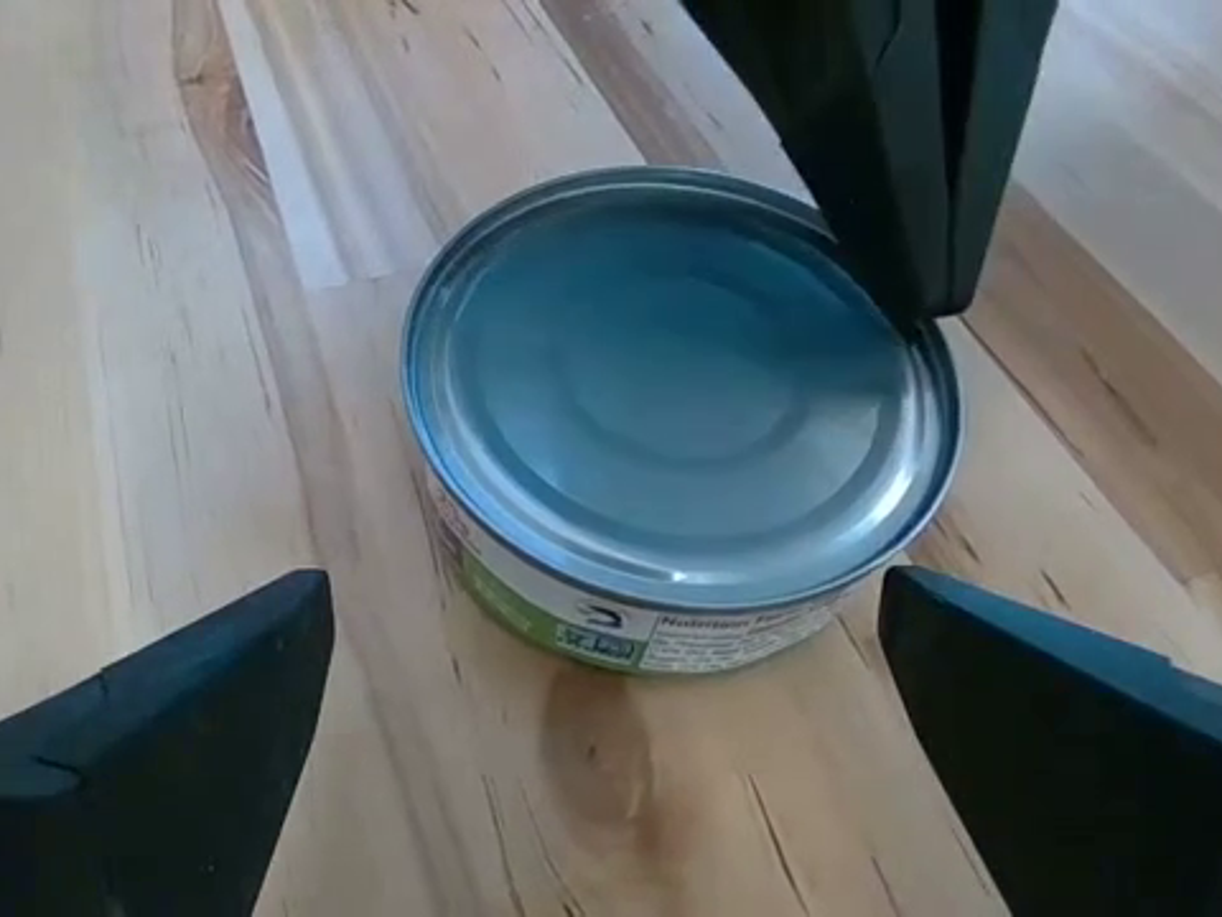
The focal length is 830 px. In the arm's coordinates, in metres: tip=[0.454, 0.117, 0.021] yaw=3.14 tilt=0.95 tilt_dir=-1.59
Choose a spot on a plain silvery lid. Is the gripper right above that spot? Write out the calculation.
Plain silvery lid: pixel (665, 357)
Going straight down, the gripper lands at: (620, 598)
Error right in the image ≈ 0.008 m
Error up in the image ≈ 0.035 m
Image right, in the arm's axes = (cos(yaw), sin(yaw)) = (cos(3.14), sin(3.14)) = (-1.000, 0.002)
Image up, in the arm's axes = (-sin(yaw), cos(yaw)) = (-0.002, -1.000)
Move = error right × image right + error up × image up = 0.008 × (-1.000, 0.002) + 0.035 × (-0.002, -1.000) = (-0.008, -0.035) m
New position = tip + move = (0.454, 0.117) + (-0.008, -0.035) = (0.446, 0.082) m
Distance to move = √((-0.008)² + (-0.035)²) = 0.036 m
Lined up (within 0.02 m)? 0.036 ≥ 0.02, so no
